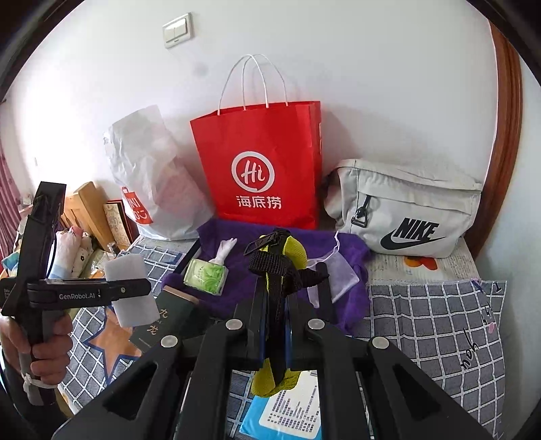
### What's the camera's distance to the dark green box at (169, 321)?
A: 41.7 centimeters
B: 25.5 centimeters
B

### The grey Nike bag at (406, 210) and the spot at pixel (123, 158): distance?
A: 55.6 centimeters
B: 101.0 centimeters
A

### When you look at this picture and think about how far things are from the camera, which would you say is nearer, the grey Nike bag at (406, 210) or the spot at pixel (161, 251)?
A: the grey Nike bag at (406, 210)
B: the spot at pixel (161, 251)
A

